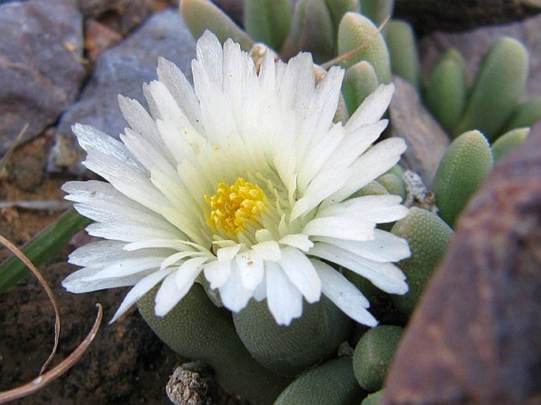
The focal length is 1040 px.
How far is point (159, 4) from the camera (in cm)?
15.5
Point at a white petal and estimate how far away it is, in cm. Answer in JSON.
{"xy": [374, 246], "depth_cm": 8.2}
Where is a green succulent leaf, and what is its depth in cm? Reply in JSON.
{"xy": [294, 336], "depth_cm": 8.8}
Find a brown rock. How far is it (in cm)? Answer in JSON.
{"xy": [416, 131], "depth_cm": 12.3}
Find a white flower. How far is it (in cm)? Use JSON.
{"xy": [241, 190], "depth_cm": 9.3}
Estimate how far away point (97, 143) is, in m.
0.092
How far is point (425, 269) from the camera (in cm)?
8.8
